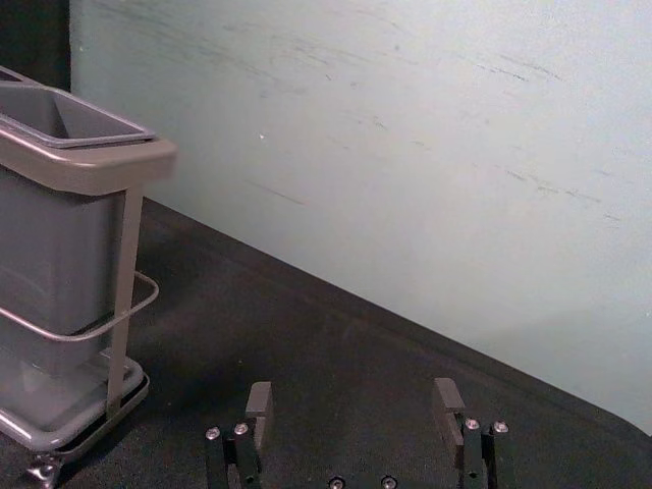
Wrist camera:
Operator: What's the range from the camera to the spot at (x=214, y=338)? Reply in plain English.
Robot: From the viewpoint of this photo, the spot at (x=214, y=338) is 0.310 m away.
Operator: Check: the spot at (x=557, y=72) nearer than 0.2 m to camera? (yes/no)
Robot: No.
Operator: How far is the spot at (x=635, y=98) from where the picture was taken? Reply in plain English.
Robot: In this image, the depth of the spot at (x=635, y=98) is roughly 0.523 m.
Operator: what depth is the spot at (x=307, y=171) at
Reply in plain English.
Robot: Looking through the camera, the spot at (x=307, y=171) is about 0.706 m away.
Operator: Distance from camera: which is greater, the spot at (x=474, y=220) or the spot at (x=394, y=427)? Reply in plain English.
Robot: Given the spot at (x=474, y=220) and the spot at (x=394, y=427), the farther one from the lens is the spot at (x=474, y=220).
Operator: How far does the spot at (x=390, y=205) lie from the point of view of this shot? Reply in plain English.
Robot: The range from the camera to the spot at (x=390, y=205) is 0.680 m.
